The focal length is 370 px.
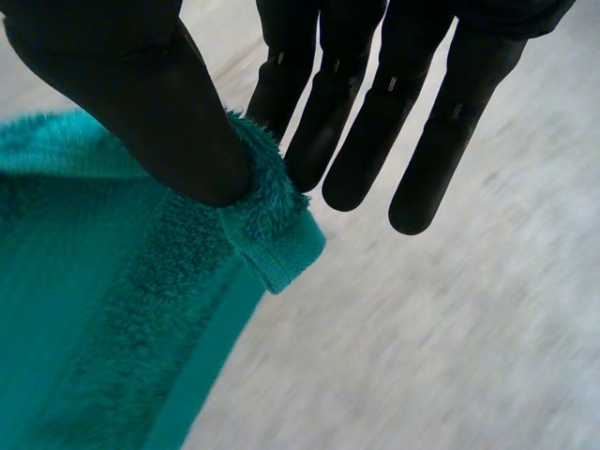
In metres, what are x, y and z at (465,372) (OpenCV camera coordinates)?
(0.217, 0.194, 0.471)

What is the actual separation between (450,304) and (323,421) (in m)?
0.22

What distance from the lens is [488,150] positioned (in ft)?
1.83

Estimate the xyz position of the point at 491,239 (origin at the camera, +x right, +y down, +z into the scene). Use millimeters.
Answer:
(276, 25, 521)

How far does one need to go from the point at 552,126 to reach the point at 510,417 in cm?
43.7

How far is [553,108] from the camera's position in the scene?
588mm

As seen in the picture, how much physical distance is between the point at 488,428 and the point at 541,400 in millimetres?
81

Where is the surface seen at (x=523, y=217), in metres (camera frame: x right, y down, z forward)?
(0.330, -0.006, 0.534)

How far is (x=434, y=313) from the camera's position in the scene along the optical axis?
48.9cm

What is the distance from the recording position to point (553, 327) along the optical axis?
496 millimetres

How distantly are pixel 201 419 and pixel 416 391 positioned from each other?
0.27 metres

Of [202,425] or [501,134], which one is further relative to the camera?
[501,134]

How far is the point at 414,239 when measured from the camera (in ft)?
1.68

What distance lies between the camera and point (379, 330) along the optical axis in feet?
1.57

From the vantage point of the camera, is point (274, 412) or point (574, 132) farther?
point (574, 132)

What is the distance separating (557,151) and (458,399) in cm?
40.4

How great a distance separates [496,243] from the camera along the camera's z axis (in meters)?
0.52

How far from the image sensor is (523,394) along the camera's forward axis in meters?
0.47

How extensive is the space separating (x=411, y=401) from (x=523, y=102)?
1.598ft

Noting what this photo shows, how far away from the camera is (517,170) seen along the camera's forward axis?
0.55 meters
